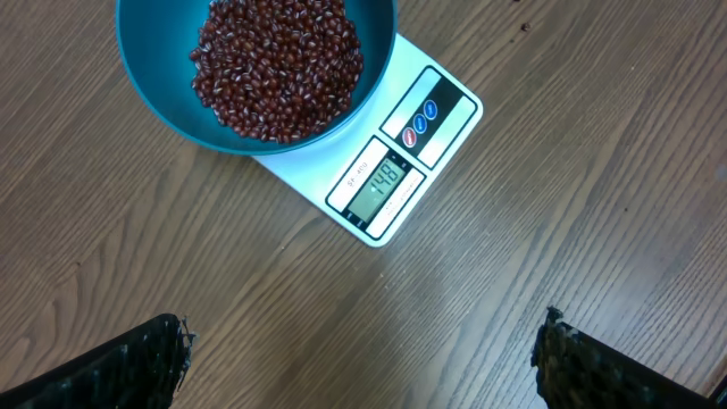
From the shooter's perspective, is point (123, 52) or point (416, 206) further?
point (416, 206)

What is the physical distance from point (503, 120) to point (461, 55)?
0.07 metres

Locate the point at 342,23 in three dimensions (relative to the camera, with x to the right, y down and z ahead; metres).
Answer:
(-0.017, -0.134, 0.271)

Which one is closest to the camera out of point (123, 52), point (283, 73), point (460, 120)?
point (123, 52)

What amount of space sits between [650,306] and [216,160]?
1.299 feet

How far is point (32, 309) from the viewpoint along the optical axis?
31.1cm

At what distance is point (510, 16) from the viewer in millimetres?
324

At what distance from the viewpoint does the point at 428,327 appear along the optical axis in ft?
1.03

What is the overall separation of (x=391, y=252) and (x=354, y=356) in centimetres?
9.3

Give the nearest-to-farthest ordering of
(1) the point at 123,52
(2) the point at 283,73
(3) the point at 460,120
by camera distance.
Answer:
1. (1) the point at 123,52
2. (2) the point at 283,73
3. (3) the point at 460,120

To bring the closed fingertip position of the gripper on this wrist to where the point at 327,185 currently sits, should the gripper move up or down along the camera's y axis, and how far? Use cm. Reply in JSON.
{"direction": "up", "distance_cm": 5.0}

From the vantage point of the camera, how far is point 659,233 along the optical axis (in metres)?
0.32

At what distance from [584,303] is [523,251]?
0.229 ft

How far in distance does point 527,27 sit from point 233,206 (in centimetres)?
30.1

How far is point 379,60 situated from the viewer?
9.85 inches

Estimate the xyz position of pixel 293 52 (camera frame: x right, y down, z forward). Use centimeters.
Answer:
(-5.2, -10.9, 26.4)

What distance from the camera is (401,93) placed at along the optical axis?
0.30 meters

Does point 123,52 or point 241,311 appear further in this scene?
point 241,311

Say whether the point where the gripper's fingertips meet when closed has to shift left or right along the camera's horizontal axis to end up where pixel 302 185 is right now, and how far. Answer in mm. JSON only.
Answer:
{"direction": "left", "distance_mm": 50}

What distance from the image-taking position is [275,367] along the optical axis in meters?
0.31

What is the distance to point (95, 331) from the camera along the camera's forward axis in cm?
31.1

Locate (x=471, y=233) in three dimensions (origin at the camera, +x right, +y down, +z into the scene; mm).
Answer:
(91, 24, 317)

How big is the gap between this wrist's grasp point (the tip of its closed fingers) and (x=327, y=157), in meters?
0.22

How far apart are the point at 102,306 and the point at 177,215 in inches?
3.94

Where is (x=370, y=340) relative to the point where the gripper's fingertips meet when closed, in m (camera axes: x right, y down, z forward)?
(0.005, 0.081, 0.218)

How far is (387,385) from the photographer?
0.31 meters

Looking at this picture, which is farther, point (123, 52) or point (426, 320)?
point (426, 320)
